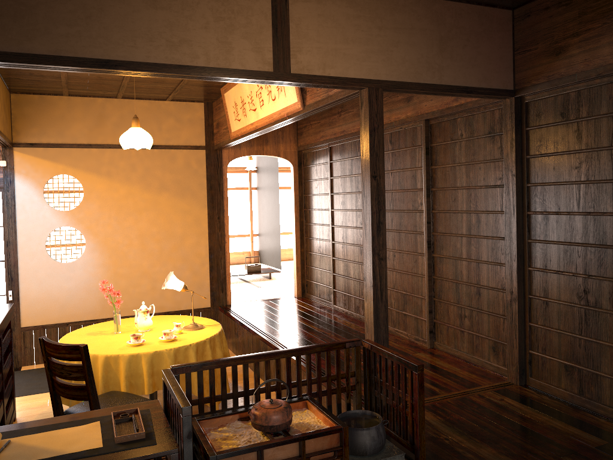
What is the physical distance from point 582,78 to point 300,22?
170cm

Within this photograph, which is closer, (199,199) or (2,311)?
(2,311)

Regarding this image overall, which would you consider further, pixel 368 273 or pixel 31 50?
pixel 368 273

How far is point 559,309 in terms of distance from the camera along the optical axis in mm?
3456

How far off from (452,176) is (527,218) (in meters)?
0.86

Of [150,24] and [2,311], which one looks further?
[2,311]

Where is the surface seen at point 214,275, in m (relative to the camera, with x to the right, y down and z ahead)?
(-1.17, 0.78, 6.78)

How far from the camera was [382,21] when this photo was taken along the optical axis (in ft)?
10.6

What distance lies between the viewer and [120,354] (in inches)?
152

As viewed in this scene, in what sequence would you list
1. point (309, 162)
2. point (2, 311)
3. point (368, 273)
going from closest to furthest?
point (368, 273) < point (2, 311) < point (309, 162)

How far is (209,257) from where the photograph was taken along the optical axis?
6.75m

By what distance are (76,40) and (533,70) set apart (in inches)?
109

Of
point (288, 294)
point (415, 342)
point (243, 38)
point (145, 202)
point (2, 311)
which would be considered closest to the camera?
point (243, 38)

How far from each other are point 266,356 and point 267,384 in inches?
6.3

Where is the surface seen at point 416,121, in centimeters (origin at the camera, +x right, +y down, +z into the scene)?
(97, -83, 470)

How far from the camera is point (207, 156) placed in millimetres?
6719

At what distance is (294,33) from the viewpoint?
300 cm

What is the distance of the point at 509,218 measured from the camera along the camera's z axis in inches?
147

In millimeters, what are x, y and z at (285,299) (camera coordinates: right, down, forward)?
(-279, 1142, 7174)

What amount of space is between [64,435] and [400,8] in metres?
2.93

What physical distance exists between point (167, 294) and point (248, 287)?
1889 mm

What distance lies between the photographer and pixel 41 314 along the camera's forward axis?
19.7ft

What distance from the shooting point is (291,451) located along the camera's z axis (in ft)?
7.67
